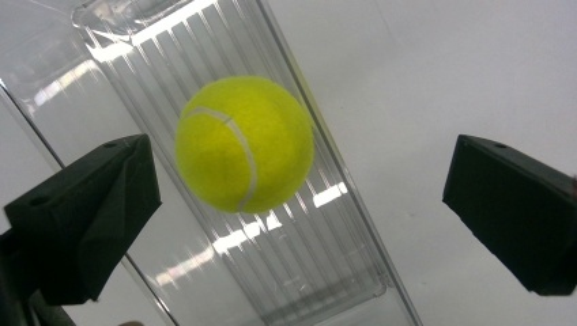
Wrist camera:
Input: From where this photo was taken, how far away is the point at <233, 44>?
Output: That's 17.1 cm.
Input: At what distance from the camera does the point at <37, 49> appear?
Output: It's roughly 16.8 cm from the lens.
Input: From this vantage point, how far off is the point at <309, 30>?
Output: 17.0 cm or so.
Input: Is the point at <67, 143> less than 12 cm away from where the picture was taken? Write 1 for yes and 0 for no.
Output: 0
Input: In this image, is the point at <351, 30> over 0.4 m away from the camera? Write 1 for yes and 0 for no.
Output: 0
